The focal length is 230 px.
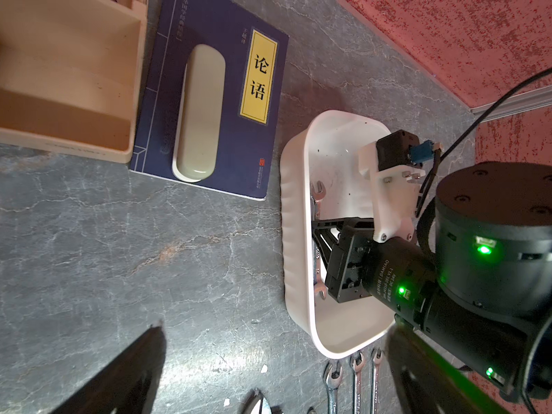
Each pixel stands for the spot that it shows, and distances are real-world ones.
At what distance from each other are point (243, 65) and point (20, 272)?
0.827ft

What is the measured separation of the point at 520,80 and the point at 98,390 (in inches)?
32.58

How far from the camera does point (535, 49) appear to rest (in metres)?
0.442

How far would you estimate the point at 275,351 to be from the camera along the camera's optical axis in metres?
0.280

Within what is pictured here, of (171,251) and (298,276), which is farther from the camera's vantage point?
(298,276)

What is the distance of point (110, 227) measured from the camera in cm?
19.4

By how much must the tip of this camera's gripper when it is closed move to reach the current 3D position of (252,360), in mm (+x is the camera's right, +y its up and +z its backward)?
(-27, -112, -168)

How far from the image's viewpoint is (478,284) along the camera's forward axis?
124 mm

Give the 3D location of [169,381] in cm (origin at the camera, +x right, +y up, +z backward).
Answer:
(-9.9, -15.2, -21.7)

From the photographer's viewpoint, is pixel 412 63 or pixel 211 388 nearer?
pixel 211 388

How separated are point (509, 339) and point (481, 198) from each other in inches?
3.12

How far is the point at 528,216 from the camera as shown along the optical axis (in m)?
0.105

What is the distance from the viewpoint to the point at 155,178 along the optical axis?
0.213 meters

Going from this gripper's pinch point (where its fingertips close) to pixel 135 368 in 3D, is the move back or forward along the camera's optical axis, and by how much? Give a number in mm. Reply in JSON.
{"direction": "back", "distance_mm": 18}

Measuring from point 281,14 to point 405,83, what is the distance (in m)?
0.281

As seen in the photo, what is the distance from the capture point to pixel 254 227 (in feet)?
0.874

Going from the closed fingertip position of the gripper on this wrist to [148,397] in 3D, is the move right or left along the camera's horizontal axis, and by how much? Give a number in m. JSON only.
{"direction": "left", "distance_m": 0.046}

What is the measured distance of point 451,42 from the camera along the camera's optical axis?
44.6 centimetres

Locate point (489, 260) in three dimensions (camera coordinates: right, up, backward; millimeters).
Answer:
(105, -25, -114)

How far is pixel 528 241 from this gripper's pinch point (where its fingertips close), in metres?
0.117

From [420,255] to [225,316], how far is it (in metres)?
0.195

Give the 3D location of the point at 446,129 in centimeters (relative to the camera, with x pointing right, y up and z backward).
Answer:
(38.9, 16.5, -52.8)

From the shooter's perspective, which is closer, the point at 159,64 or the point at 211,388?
the point at 159,64

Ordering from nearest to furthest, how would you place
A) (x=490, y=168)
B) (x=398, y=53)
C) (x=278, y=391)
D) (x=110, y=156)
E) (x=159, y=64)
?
1. (x=490, y=168)
2. (x=110, y=156)
3. (x=159, y=64)
4. (x=278, y=391)
5. (x=398, y=53)

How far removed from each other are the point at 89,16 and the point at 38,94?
0.083 metres

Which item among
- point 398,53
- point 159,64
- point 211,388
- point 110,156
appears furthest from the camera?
point 398,53

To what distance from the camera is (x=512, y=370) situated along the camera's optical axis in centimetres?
12.9
